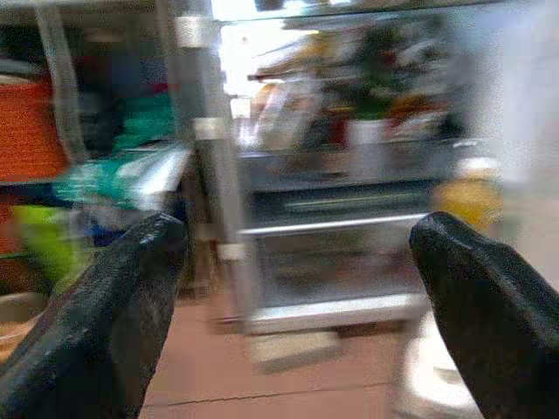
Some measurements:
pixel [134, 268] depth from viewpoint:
70 millimetres
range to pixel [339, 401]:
802 millimetres
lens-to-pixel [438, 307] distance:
88 millimetres
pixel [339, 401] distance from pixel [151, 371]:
852 millimetres
